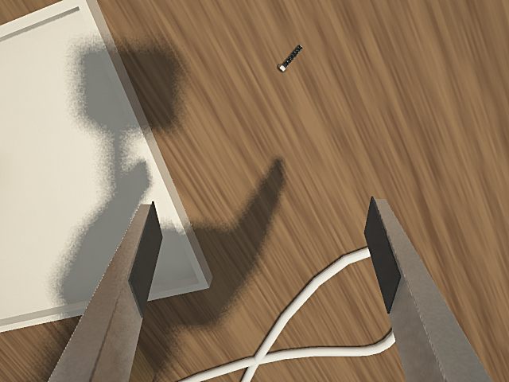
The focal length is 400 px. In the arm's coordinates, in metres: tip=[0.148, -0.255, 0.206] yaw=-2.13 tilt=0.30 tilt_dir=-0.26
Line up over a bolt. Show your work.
Bolt: at (289, 59)
Going straight down, the gripper lands at: (276, 136)
Gap right in the picture ~ 0.008 m
Gap up in the picture ~ 0.044 m
Picture right, in the arm's axes = (cos(yaw), sin(yaw)) = (cos(-2.13), sin(-2.13)) = (-0.531, -0.848)
Picture up, in the arm's axes = (-sin(yaw), cos(yaw)) = (0.848, -0.531)
Move = gap right * picture right + gap up * picture up = 0.008 * (-0.531, -0.848) + 0.044 * (0.848, -0.531) = (0.033, -0.030) m
Goal = tip + move = (0.148, -0.255) + (0.033, -0.030) = (0.181, -0.285) m
Length of the move = sqrt(0.033**2 + (-0.030)**2) = 0.045 m
Lined up before moving (within 0.02 m)? 0.045 >= 0.02, so no
